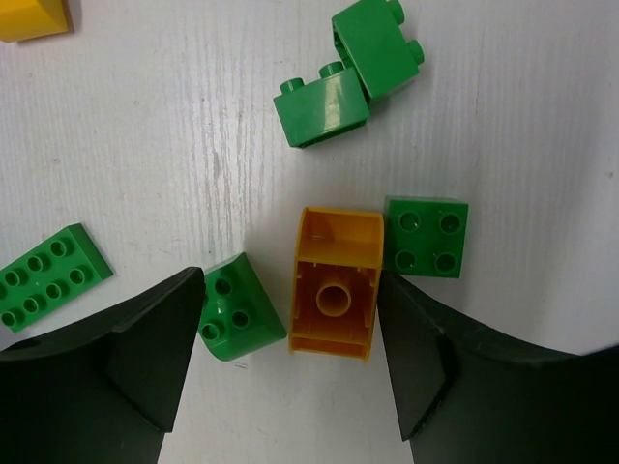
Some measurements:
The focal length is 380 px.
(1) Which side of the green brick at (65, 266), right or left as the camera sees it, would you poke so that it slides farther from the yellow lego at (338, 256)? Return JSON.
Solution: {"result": "right"}
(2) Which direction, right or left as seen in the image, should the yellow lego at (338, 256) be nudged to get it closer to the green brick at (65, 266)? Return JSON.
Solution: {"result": "left"}
